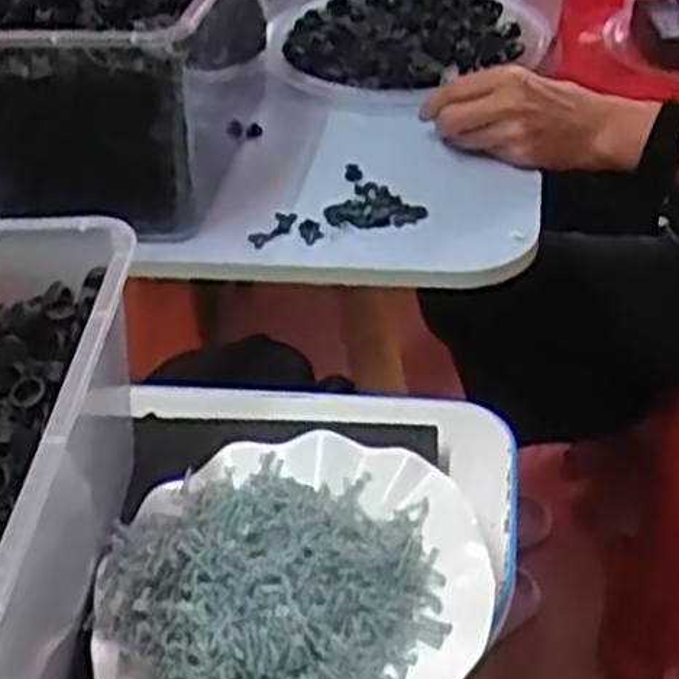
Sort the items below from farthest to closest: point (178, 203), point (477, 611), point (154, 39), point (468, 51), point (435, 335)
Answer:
1. point (435, 335)
2. point (468, 51)
3. point (178, 203)
4. point (154, 39)
5. point (477, 611)

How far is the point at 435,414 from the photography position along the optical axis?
0.623 meters

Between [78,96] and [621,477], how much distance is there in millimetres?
750

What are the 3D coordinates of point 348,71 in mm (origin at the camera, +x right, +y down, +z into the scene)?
(7, -219, 845)

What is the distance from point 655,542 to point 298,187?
60.5 centimetres

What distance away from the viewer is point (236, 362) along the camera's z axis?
145.2cm

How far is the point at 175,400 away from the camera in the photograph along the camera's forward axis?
0.644 meters

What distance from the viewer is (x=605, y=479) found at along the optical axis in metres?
1.154

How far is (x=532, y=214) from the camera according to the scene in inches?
26.27

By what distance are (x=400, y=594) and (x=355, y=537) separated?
4.4 cm

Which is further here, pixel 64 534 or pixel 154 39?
pixel 154 39

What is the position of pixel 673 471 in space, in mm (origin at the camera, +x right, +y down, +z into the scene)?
(331, 131, 1016)

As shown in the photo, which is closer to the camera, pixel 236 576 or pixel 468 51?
pixel 236 576

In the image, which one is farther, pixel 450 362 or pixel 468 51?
pixel 450 362

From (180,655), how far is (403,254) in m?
0.278

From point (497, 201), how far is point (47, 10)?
0.319 metres

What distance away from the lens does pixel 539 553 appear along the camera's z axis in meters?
1.277

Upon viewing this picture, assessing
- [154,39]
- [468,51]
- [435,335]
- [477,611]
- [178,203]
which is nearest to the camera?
[477,611]

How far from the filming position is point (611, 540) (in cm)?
115.4

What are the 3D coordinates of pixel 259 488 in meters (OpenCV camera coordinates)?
(-0.041, 0.077, 0.545)

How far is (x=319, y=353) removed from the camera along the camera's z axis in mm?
1388

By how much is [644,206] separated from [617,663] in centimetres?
61.8

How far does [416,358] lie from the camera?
1.026 meters
